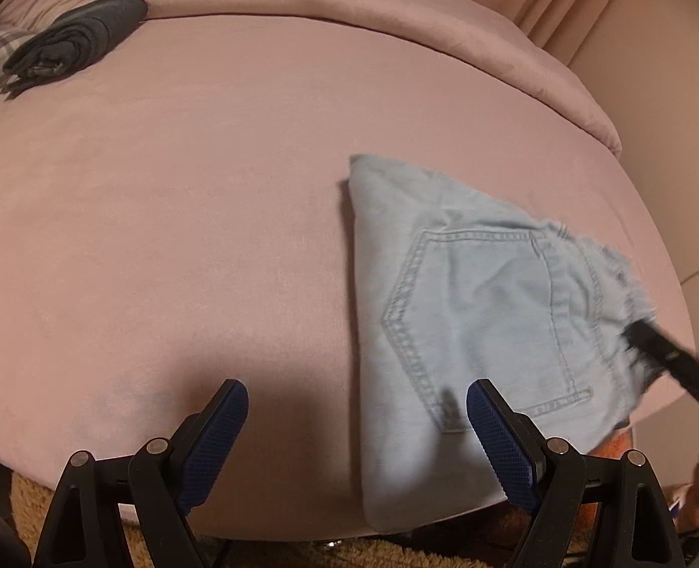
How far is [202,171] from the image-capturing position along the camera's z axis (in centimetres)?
17.4

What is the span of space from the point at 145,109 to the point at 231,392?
0.26 m

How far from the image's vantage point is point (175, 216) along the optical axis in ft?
0.51

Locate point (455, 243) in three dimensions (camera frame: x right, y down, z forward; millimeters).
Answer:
(58, -22, 161)

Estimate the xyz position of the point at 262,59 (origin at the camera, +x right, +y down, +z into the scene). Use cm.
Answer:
(-10.6, -26.7, 28.7)

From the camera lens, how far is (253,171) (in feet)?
0.61

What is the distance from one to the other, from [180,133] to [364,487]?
246 mm

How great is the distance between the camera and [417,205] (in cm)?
16.6

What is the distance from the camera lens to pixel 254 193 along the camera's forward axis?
17.8 centimetres

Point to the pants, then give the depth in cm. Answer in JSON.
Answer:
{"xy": [467, 305], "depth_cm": 15.0}

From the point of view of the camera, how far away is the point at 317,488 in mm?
117

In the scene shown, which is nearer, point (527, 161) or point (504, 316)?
point (504, 316)

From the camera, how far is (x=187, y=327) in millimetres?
132

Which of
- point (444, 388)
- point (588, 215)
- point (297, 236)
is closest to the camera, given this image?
point (444, 388)

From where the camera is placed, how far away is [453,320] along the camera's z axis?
5.65 inches

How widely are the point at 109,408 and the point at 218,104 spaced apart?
0.23 m

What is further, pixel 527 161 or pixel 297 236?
pixel 527 161

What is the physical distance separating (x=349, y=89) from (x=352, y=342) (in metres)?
0.26
